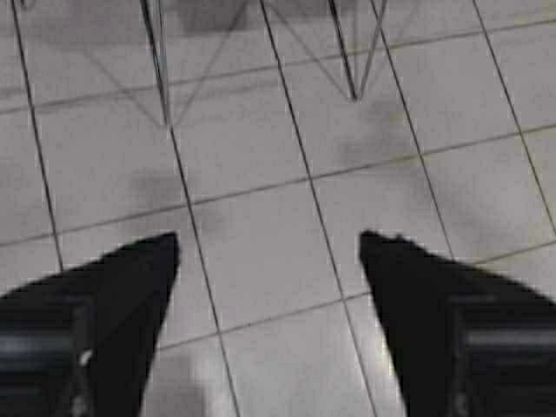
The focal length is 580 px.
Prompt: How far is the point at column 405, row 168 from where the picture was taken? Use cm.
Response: approximately 136 cm

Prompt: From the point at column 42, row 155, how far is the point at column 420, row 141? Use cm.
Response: approximately 86 cm

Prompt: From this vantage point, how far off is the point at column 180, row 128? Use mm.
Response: approximately 1283 mm

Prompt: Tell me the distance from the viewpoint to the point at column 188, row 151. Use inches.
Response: approximately 50 in

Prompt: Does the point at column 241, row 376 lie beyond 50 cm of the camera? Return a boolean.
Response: true

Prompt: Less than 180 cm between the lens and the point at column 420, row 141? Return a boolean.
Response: true

